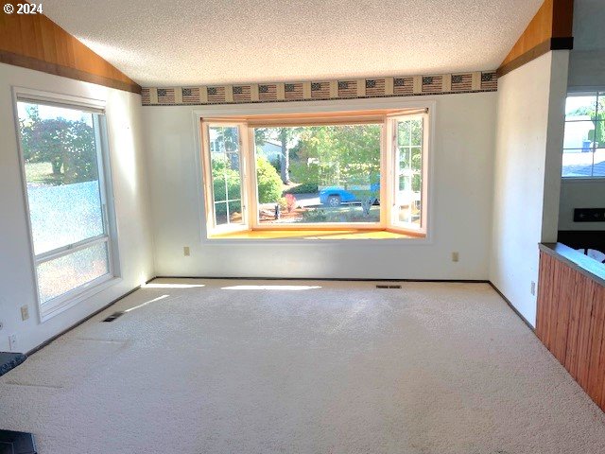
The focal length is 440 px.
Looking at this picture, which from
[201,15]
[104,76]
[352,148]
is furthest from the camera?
[352,148]

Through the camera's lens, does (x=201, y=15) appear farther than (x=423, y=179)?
No

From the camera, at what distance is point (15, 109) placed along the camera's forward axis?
3.16 m

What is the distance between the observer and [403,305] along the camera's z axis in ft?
13.7

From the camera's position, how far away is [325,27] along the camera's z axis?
12.0 feet

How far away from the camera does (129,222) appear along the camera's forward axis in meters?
4.71

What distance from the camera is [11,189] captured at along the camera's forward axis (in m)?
3.15

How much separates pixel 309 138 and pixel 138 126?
6.51ft

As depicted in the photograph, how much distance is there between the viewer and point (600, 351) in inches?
97.3

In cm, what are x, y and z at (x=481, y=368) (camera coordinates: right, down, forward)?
(120, 94, 295)

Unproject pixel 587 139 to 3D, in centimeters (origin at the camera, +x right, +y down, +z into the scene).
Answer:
(257, -79, 398)

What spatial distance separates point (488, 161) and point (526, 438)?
10.1 ft

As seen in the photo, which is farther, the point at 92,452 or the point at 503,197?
the point at 503,197

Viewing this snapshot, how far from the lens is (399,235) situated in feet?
16.8

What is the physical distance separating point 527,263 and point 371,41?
231cm

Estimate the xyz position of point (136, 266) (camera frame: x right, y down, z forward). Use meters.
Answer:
(-1.84, 0.44, 4.89)

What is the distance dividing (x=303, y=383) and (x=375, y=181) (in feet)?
10.3

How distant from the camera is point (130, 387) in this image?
9.25ft

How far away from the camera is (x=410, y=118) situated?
493 centimetres

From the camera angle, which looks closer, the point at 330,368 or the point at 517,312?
the point at 330,368

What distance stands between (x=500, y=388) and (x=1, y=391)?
10.3ft

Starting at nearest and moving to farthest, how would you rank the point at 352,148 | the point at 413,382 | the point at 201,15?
1. the point at 413,382
2. the point at 201,15
3. the point at 352,148

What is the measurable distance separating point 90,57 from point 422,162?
3485mm
